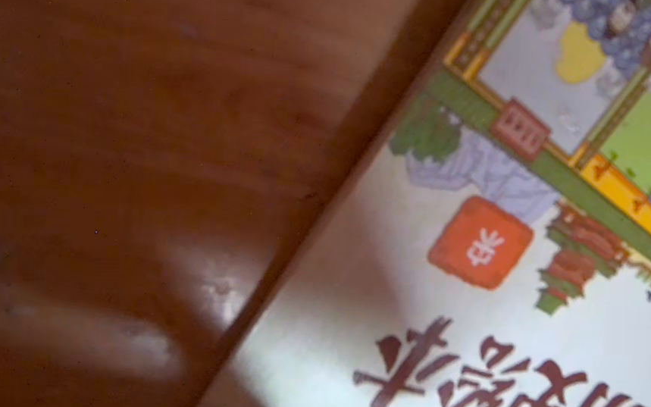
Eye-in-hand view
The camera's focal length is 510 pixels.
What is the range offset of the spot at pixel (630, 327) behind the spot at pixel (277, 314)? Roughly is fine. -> 34 mm
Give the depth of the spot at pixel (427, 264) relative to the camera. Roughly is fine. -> 89 mm
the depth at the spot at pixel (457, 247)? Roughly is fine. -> 89 mm
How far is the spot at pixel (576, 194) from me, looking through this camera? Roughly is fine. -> 93 mm
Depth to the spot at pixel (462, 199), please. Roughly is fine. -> 84 mm
